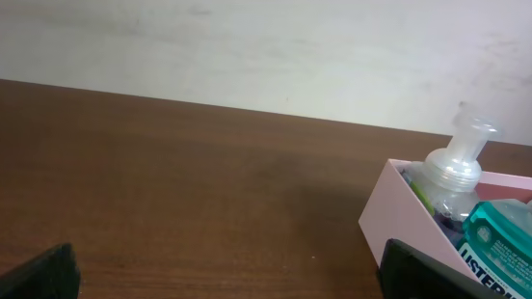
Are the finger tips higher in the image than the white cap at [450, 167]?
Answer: No.
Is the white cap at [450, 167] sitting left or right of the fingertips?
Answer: Right, as far as I can tell.
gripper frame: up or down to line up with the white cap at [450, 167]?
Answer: Move down.
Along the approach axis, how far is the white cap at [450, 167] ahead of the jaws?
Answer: 16.1 cm.
